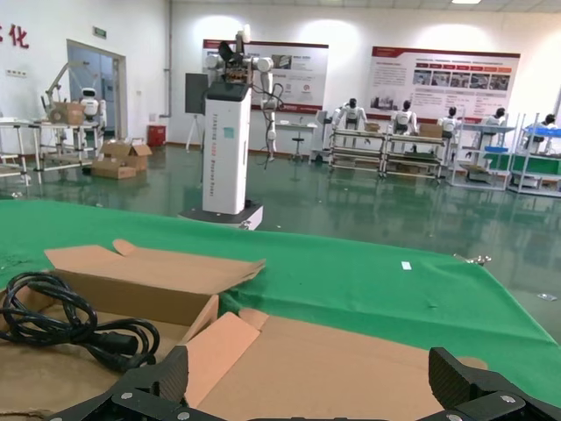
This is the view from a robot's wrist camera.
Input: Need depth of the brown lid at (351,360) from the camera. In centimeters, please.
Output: It's about 40 centimetres away.
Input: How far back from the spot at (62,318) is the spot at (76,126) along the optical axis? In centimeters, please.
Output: 408 centimetres, approximately.
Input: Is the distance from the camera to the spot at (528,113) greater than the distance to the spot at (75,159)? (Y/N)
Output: Y.
